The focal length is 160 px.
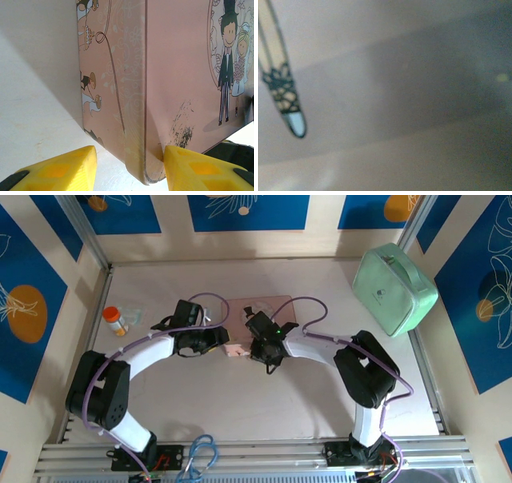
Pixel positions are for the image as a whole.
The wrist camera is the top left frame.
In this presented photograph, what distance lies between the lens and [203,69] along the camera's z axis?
0.107 m

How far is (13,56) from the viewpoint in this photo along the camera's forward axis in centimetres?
11.0

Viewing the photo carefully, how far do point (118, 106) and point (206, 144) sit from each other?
83mm

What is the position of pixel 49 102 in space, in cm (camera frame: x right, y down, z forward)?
(-6.5, 0.7, 12.9)

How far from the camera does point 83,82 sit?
0.135 metres

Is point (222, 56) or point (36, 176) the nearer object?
point (36, 176)

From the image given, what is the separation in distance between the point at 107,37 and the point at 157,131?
61 millimetres

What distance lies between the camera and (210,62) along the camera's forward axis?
0.113m

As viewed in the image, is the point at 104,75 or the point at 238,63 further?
the point at 238,63

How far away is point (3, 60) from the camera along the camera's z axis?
10.7cm

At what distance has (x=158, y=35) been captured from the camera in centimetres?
7.7

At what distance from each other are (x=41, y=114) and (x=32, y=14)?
76mm

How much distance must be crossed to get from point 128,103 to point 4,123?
95mm

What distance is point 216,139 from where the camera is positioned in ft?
0.449

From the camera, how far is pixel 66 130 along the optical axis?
141 mm

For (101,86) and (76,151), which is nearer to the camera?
(76,151)

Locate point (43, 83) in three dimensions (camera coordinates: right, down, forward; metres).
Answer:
(-0.067, -0.009, 0.124)
